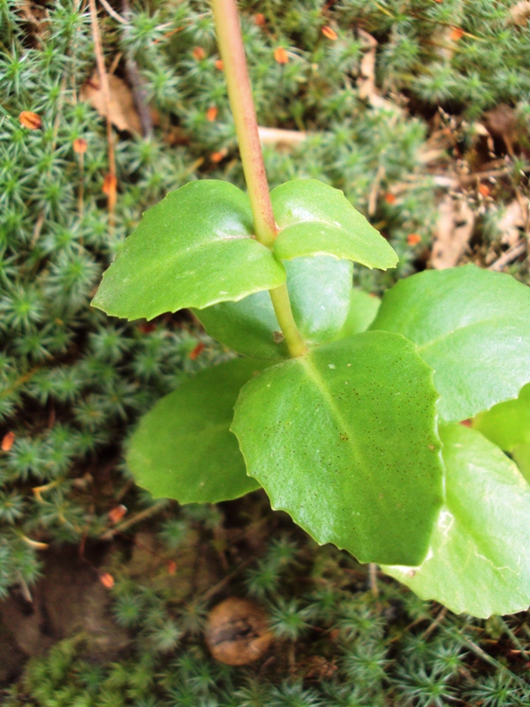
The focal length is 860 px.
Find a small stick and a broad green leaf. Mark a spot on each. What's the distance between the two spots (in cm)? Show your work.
Small stick: at (133, 520), depth ≈ 22.9 cm
Broad green leaf: at (348, 444), depth ≈ 16.9 cm
Gap in the image plane ≈ 5.8 cm
Depth gap = 22.9 − 16.9 = 6.0 cm
Straight-line distance = √(gap in the image plane² + depth gap²) = √(5.8² + 6.0²) = 8.3 cm
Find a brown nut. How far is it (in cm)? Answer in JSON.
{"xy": [238, 632], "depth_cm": 21.2}
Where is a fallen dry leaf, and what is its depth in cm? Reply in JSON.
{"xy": [451, 232], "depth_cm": 25.8}
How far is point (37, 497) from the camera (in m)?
0.22
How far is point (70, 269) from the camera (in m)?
0.22
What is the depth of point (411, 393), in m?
0.17
